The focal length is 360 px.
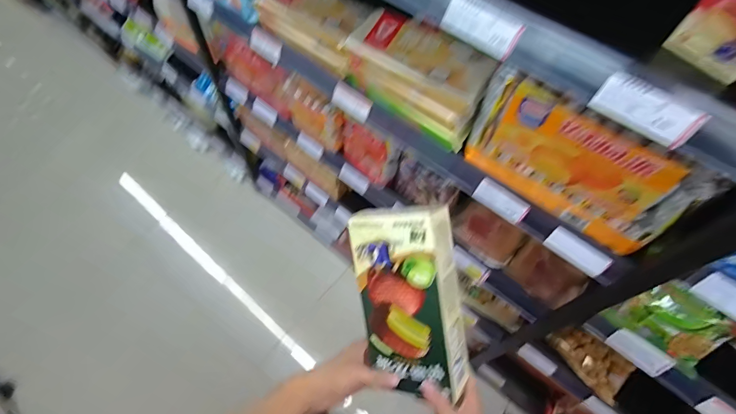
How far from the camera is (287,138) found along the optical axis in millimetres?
1200

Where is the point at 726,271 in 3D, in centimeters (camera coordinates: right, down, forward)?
(46.9, 8.4, 47.4)

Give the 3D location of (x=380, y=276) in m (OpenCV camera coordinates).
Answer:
(0.016, 0.085, 0.445)

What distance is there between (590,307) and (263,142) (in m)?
1.09

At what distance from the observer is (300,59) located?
2.721 feet

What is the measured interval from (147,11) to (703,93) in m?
1.61

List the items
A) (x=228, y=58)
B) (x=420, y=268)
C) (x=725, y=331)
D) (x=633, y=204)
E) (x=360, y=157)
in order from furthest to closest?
(x=228, y=58) > (x=360, y=157) > (x=725, y=331) > (x=633, y=204) > (x=420, y=268)

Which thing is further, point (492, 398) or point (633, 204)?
point (492, 398)

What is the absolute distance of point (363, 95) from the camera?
75.2cm

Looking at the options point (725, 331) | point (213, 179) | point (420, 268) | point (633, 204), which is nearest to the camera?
point (420, 268)

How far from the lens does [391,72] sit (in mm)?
647

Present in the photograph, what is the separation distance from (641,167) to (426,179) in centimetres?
40.8

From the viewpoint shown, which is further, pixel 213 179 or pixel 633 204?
pixel 213 179

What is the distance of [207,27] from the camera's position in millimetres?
1029

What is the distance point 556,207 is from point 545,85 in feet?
0.66

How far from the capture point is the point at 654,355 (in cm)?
66.9

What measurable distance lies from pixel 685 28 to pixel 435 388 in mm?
516

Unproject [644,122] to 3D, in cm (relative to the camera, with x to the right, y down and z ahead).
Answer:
(31.2, -9.4, 40.8)

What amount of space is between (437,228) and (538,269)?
1.549 ft

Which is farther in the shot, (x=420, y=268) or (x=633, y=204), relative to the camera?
(x=633, y=204)

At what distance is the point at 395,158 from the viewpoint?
0.89 meters

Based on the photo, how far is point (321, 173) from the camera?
1209 millimetres

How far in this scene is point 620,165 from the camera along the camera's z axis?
1.615 feet
